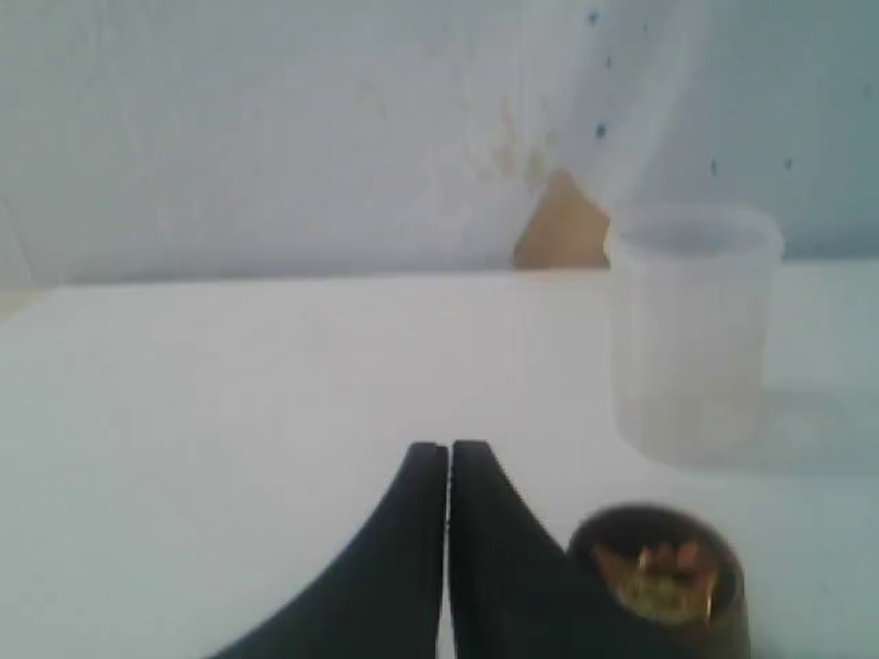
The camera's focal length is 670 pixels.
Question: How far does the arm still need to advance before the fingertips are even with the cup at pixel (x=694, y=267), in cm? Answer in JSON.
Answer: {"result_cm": 25.7}

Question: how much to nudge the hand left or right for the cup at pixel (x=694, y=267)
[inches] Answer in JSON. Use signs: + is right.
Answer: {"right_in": 5.5}

